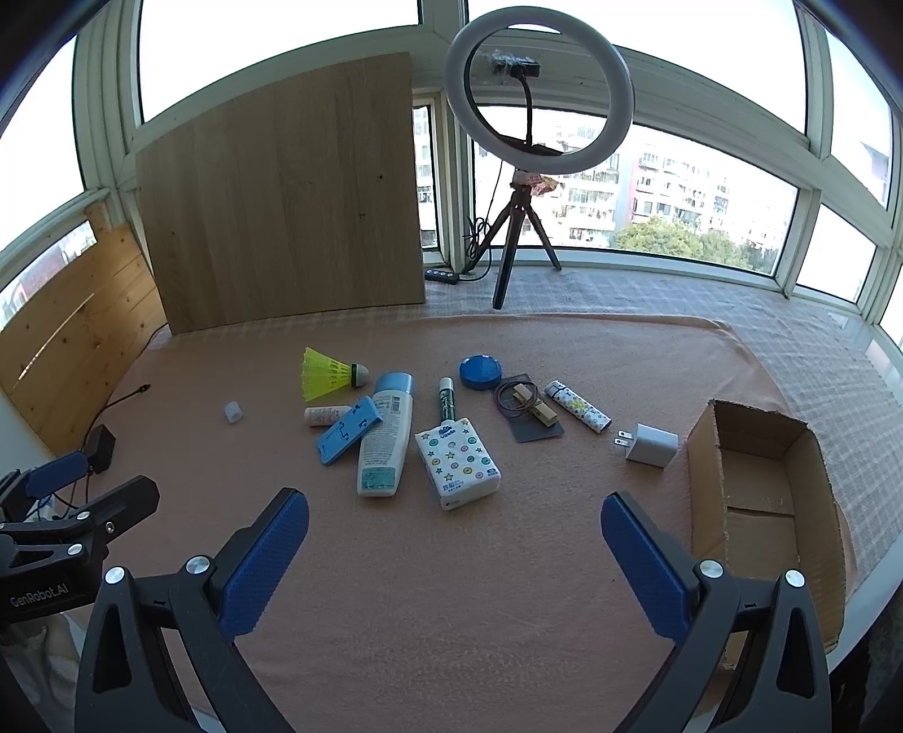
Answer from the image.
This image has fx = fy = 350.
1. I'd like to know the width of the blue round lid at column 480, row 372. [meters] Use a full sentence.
Width-wise, the blue round lid at column 480, row 372 comes in at 0.050 meters.
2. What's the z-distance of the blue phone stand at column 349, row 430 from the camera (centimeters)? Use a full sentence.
Relative to the camera, the blue phone stand at column 349, row 430 sits at a depth of 33.8 centimeters.
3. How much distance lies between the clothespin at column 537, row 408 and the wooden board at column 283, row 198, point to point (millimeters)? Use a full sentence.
distance from the clothespin at column 537, row 408 to the wooden board at column 283, row 198 is roughly 481 millimeters
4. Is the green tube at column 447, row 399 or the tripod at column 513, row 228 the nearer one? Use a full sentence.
Between the green tube at column 447, row 399 and the tripod at column 513, row 228, the one more in the foreground is the green tube.
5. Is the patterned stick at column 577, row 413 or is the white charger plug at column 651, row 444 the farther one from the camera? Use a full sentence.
Checking the patterned stick at column 577, row 413 against the white charger plug at column 651, row 444, the farther from the camera turns out to be the patterned stick.
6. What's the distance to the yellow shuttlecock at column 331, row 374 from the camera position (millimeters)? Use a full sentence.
From where the picture was taken, the yellow shuttlecock at column 331, row 374 is about 386 millimeters away.
